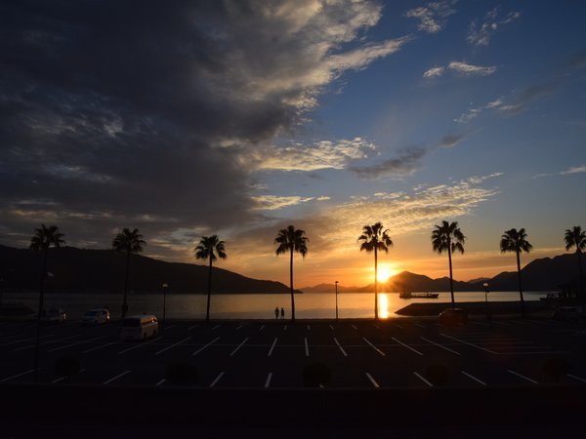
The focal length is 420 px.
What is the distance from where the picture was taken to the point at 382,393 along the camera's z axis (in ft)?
41.8

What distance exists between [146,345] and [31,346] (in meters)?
9.05

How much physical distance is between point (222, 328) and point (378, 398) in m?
40.0

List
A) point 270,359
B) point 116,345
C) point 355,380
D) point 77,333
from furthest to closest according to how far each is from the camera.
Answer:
point 77,333
point 116,345
point 270,359
point 355,380

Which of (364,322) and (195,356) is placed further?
(364,322)

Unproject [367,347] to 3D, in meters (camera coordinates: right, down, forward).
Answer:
(6.19, 10.64, 34.62)

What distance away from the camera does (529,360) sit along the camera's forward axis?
2880cm

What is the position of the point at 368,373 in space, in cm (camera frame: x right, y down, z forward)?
(447, 909, 2469)

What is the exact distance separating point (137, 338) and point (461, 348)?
27846 mm

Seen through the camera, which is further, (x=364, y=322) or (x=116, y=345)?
(x=364, y=322)

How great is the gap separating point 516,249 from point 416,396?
61.8 metres

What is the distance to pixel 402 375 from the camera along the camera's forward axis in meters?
24.1

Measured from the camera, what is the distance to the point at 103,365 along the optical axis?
2684 centimetres

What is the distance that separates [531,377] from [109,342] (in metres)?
32.7

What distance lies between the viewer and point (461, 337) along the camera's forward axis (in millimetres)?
41344

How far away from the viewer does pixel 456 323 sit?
5125 cm

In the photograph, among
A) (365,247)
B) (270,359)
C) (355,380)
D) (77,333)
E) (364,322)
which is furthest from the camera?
(365,247)

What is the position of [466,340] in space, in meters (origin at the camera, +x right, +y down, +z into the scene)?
(16.02, 11.24, 38.62)

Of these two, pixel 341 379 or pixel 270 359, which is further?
pixel 270 359

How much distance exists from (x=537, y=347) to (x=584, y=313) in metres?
34.9

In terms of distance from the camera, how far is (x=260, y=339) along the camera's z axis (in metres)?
39.6

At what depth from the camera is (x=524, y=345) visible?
35.5 metres

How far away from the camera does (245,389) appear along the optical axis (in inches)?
509
